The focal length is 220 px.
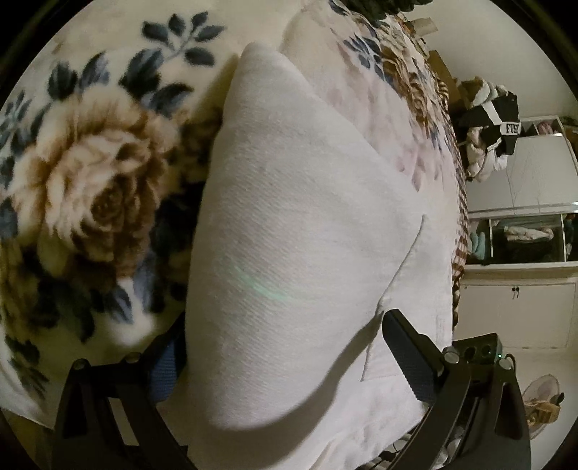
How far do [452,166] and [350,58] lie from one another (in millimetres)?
366

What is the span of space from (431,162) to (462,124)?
5.356ft

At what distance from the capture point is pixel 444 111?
0.435 meters

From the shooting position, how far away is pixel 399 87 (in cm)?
21.9

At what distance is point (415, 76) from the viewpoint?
0.927 ft

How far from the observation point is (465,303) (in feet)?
6.972

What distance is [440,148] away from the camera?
312 mm

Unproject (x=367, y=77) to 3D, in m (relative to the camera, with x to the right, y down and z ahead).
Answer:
(0.077, -0.170, 0.168)

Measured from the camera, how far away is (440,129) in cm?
34.2

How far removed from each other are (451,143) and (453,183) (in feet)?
0.452

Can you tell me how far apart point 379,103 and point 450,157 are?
0.332 meters

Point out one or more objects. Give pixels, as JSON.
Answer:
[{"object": "floral blanket", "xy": [83, 174]}]

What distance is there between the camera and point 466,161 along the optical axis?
4.299ft

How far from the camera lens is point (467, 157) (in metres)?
1.257

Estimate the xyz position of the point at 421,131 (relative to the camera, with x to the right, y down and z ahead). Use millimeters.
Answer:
(189, -165, 250)
